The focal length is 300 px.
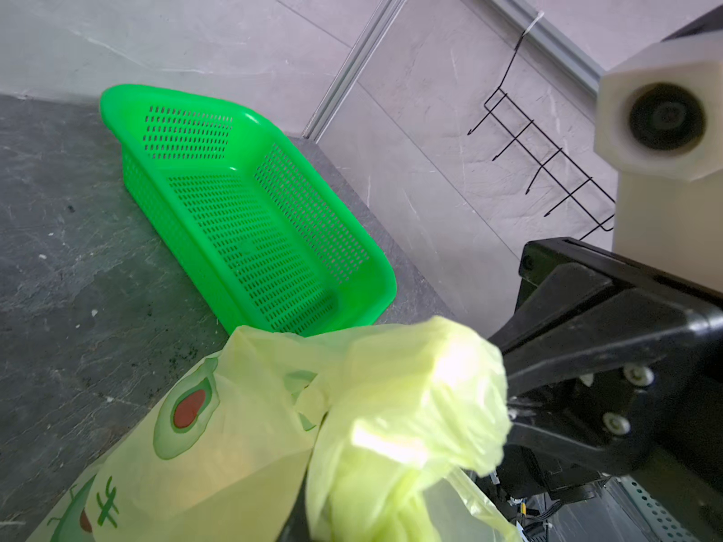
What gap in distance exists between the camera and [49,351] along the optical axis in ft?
0.758

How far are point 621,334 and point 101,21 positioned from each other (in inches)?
22.88

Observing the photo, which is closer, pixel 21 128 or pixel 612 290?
pixel 612 290

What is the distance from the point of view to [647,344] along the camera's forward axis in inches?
3.81

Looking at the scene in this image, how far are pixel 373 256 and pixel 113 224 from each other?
33.8cm

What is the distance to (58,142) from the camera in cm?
33.2

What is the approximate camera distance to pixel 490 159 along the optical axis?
0.696 metres

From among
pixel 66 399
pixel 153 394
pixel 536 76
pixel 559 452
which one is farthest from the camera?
pixel 536 76

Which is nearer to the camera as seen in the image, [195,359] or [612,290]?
[612,290]

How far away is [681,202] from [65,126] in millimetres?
557

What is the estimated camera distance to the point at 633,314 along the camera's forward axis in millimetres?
104

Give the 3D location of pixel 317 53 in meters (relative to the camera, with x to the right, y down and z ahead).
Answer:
(-0.100, -0.459, 0.658)

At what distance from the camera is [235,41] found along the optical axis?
50.2 cm

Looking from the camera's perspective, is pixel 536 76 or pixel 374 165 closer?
pixel 536 76

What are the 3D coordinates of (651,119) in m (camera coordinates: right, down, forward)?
(0.089, -0.044, 0.097)

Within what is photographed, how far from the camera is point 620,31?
55.0cm

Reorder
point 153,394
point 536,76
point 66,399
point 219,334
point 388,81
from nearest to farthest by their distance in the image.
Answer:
1. point 66,399
2. point 153,394
3. point 219,334
4. point 536,76
5. point 388,81

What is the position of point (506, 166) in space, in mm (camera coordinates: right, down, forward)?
(318, -217, 685)

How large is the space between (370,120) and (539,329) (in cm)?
79.4

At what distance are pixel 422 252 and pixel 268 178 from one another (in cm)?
45.6

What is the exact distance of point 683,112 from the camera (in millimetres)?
90

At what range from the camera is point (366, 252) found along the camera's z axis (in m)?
0.487

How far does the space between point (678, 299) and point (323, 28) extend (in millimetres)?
734
